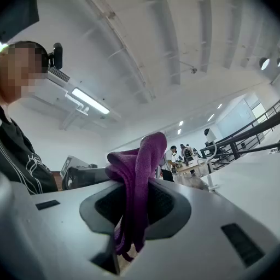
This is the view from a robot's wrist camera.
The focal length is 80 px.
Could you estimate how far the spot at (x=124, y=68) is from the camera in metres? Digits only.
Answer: 1.82
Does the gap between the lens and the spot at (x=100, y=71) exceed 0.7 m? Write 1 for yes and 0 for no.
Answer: 1
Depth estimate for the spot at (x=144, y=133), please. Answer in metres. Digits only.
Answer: 3.20
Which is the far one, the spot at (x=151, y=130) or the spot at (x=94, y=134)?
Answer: spot at (x=94, y=134)
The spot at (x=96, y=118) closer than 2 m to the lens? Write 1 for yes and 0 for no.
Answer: 0
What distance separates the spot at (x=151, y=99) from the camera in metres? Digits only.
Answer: 3.11
